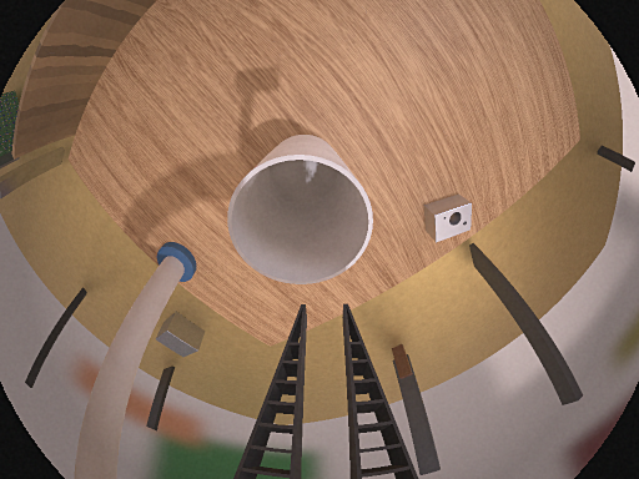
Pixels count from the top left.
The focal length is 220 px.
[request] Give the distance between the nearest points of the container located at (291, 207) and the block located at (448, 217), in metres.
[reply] around 0.159 meters
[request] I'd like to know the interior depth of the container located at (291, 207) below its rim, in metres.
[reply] around 0.176 meters
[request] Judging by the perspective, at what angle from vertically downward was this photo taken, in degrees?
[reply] around 32°
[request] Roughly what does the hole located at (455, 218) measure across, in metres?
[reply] around 0.026 meters
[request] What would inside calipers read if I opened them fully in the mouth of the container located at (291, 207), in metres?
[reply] around 0.101 meters
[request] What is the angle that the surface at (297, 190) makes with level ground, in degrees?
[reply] around 0°
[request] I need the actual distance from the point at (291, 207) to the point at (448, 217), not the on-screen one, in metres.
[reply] around 0.253 meters
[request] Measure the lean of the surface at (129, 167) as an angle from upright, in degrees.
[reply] around 90°
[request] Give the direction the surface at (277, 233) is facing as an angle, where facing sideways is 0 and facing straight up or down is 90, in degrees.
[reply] around 0°
